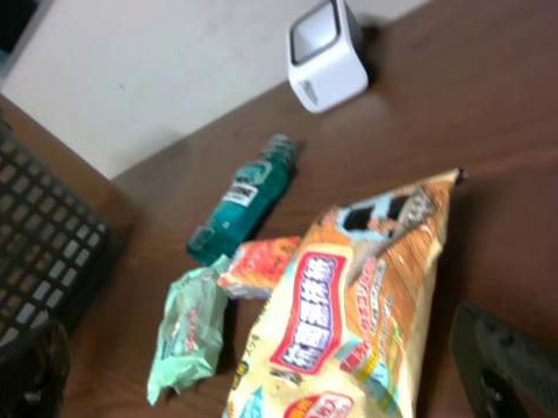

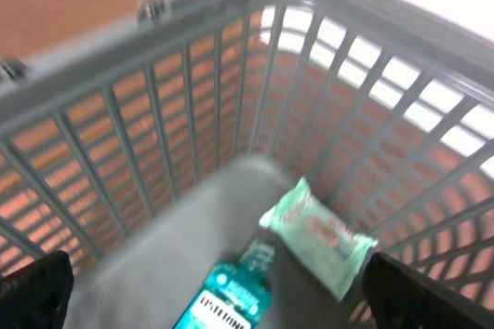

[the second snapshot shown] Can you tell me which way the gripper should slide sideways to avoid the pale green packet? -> left
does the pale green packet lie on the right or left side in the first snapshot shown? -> left
